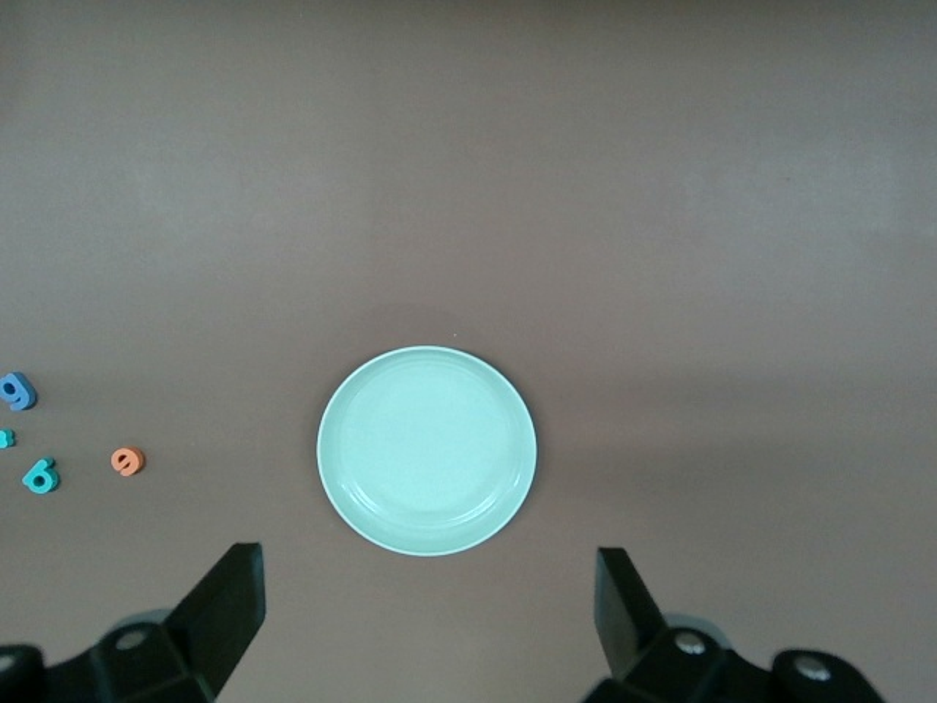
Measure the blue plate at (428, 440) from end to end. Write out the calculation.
Real span ≈ 19.8 cm
Edge pixels: (318, 451), (535, 451)
Span in the image = 535 - 318 = 217 px
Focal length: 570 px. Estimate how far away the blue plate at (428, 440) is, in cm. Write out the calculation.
Distance = focal length · real span / span in the image = 570 · 19.8 / 217 = 52.0 cm
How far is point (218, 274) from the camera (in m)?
0.51
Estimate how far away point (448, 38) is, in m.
0.48
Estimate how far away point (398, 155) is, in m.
0.50
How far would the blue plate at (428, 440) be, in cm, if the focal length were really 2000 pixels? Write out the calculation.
Distance = focal length · real span / span in the image = 2000 · 19.8 / 217 = 182.5 cm
